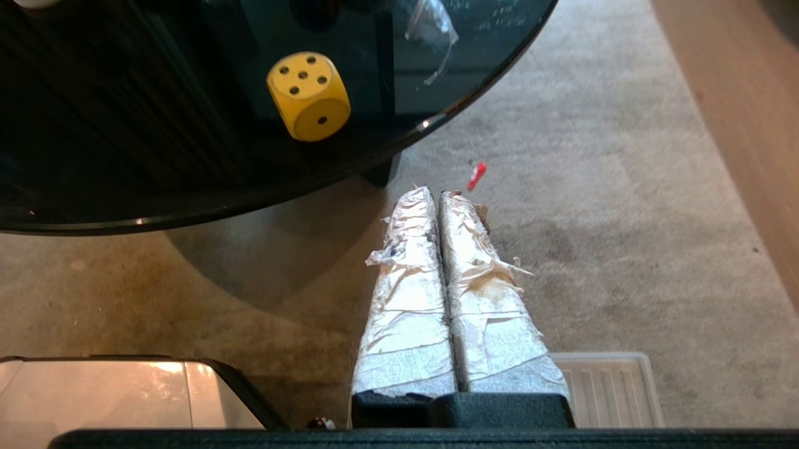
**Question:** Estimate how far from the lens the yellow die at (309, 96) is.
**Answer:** The yellow die at (309, 96) sits about 11.5 inches away.

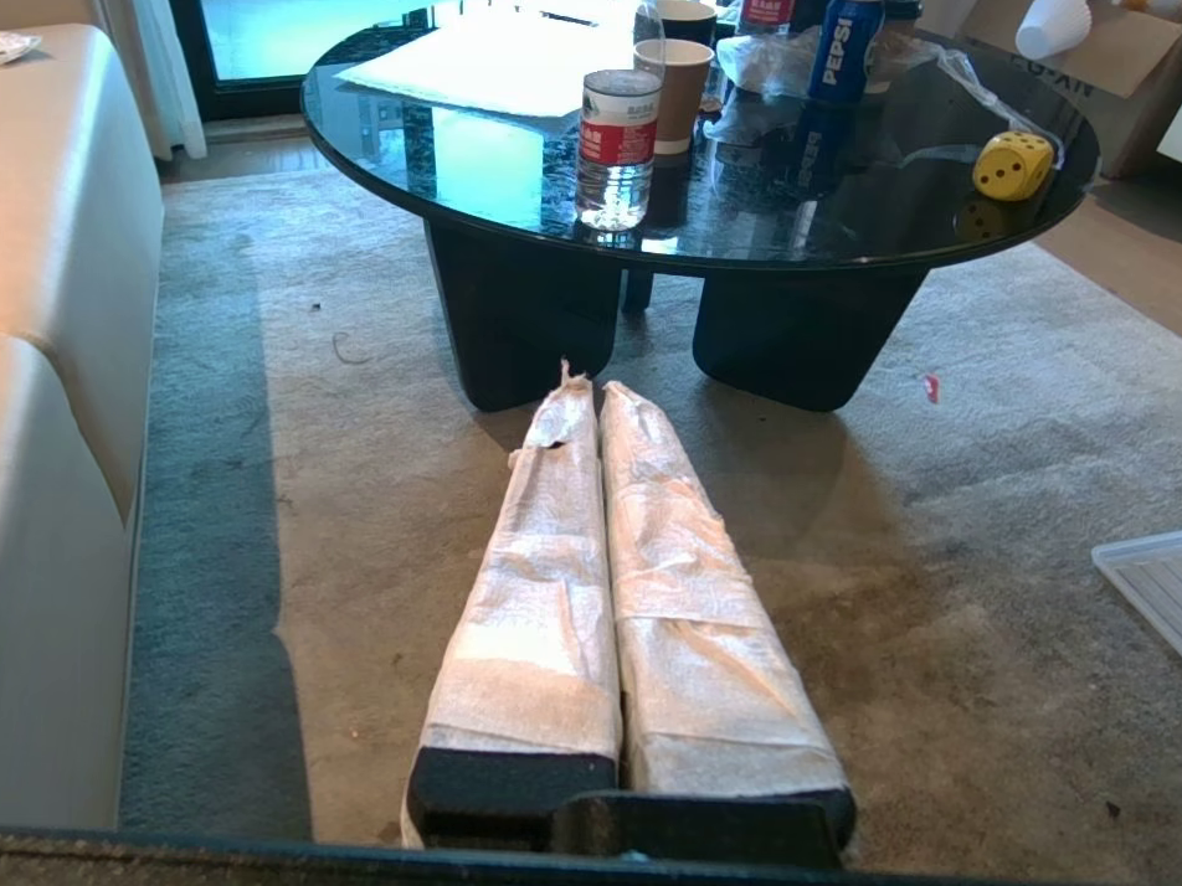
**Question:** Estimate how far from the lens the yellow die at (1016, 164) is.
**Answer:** The yellow die at (1016, 164) sits about 29.6 inches away.

